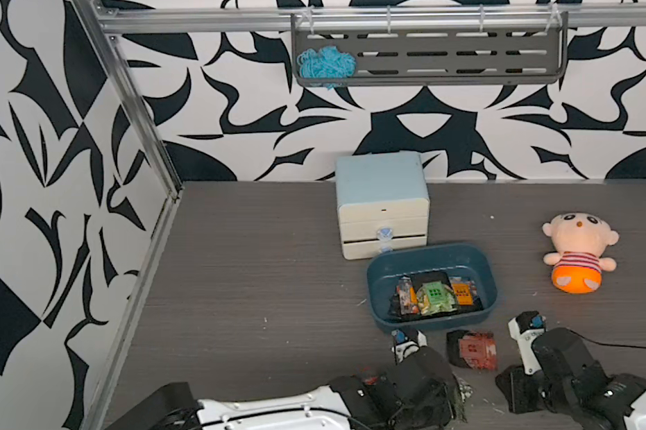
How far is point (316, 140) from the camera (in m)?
1.17
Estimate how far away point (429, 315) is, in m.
0.97
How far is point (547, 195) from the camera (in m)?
1.23
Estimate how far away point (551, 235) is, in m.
1.07
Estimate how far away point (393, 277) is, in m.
1.05
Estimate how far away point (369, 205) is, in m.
0.99
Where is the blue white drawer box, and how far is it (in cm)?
(384, 197), 98.5 cm
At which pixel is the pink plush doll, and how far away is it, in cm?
(579, 240), 102.6 cm
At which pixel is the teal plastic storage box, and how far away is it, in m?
(449, 257), 1.061 m
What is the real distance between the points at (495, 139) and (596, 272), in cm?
36.8
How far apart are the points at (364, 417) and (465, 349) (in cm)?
38.5
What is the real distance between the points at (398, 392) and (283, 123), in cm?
70.7
